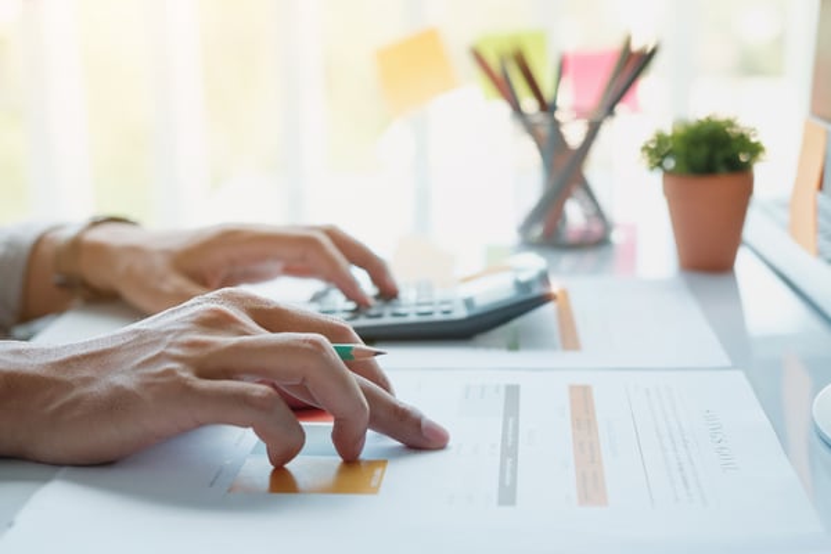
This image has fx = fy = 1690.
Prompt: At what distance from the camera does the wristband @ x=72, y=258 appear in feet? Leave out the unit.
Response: 4.1

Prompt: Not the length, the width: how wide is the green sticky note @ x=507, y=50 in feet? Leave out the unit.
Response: 0.2

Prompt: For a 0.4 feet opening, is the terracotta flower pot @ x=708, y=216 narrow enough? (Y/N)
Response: Y

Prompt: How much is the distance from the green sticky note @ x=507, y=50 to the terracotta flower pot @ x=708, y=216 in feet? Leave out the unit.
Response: 0.9

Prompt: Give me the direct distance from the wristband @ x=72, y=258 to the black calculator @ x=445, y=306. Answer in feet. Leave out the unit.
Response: 0.9

